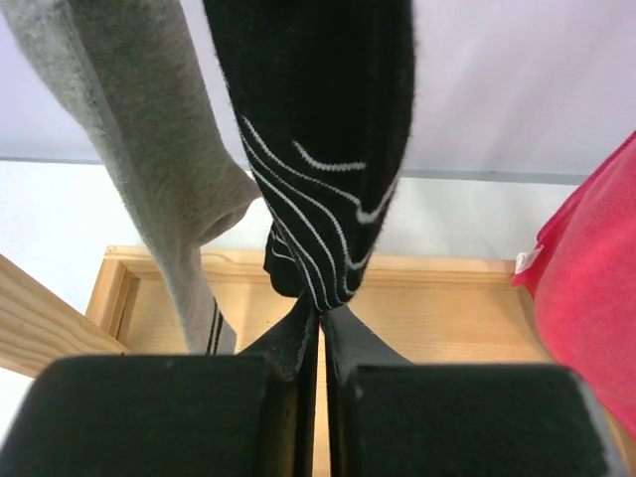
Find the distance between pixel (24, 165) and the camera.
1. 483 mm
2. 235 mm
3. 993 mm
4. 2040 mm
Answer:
1
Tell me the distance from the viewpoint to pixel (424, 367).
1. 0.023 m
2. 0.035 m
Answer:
2
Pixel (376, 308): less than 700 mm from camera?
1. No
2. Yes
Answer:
2
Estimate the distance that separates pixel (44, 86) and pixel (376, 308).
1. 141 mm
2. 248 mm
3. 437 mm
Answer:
3
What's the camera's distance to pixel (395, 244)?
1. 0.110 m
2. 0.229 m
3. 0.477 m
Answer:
3
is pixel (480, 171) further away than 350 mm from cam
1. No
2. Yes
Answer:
2
